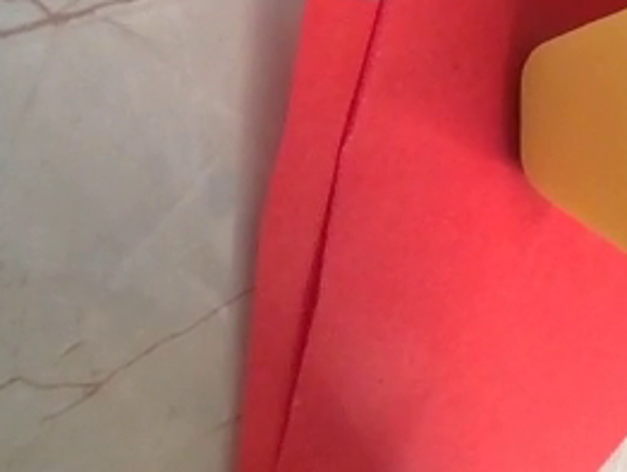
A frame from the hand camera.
Measure how much further back the point at column 427, row 437 is relative to the point at column 168, row 283. Answer in centimetres.
In this image, the point at column 427, row 437 is behind the point at column 168, row 283 by roughly 2.1 cm.
Measure the straight-line distance from the point at column 84, row 209 to the point at column 29, row 87. Answer in centimetres.
The distance separating the point at column 84, row 209 and the point at column 29, row 87 is roughly 1.0 cm.
Distance of the point at column 29, row 87 from the lens? Answer in centimetres.
The range from the camera to the point at column 29, row 87 is 7.1 cm.
Depth of the point at column 82, row 221 from the viewer? Answer in centimetres.
Measured from the camera, the point at column 82, row 221 is 7.6 cm away.
